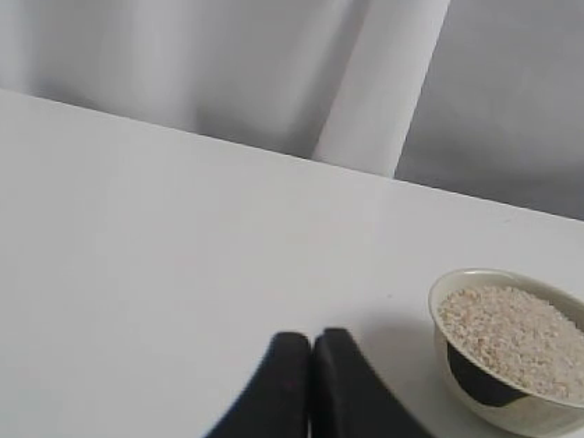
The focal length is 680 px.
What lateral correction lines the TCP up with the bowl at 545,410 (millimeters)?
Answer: 123 to the right
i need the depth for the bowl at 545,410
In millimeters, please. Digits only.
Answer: 358
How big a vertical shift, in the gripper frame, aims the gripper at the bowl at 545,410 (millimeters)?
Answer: 144 down
